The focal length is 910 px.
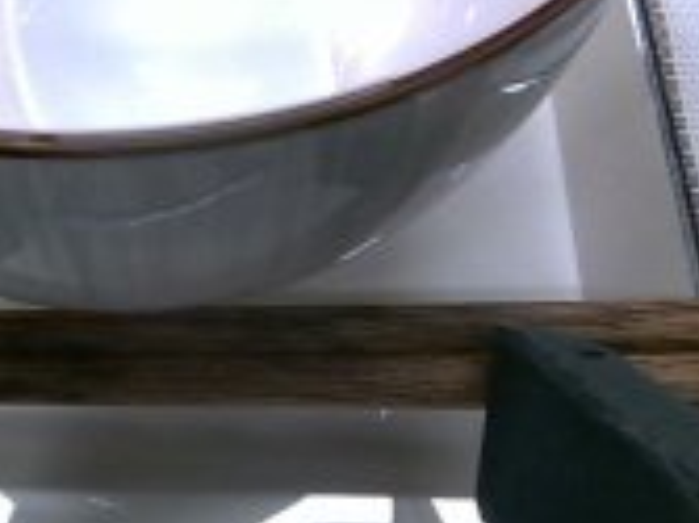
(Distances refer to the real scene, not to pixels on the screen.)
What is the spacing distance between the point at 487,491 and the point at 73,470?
2.24 inches

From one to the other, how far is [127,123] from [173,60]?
11 mm

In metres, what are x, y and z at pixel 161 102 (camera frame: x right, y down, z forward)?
(-0.026, -0.022, 0.123)

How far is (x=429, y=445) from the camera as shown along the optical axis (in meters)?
0.13

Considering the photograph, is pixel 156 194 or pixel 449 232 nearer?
pixel 156 194

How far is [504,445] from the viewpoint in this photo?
0.300 ft

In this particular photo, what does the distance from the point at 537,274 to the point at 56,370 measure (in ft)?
0.26

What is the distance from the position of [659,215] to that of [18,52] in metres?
0.09

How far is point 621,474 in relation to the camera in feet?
0.25

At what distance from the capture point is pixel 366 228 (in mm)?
94

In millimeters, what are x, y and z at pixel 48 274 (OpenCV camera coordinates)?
(-29, 1, 84)

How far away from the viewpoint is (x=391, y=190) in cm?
8.8

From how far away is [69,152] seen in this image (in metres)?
0.07

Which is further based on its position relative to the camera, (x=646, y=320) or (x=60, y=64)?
(x=60, y=64)

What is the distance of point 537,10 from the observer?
7.8cm

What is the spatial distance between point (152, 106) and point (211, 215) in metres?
0.05

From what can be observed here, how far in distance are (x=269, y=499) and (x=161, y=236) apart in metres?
0.06

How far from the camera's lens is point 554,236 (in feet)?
0.49

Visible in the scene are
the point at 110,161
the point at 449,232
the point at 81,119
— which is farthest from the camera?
the point at 449,232

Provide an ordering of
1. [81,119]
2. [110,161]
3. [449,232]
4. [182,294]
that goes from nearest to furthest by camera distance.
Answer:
[110,161], [182,294], [81,119], [449,232]

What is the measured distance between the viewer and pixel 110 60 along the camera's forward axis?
12.3 centimetres

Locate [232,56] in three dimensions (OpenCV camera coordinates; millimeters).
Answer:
(-16, -28, 127)

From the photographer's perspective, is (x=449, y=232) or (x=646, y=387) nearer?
(x=646, y=387)
